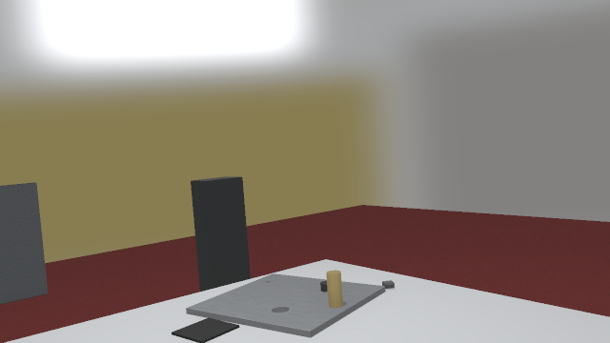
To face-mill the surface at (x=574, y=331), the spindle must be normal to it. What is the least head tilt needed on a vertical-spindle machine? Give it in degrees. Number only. 0
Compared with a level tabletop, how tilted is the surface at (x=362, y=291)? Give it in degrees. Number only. 0
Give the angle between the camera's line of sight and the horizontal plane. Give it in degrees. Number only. 3
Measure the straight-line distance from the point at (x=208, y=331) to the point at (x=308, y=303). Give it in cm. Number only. 14
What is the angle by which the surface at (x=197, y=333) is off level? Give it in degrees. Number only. 1
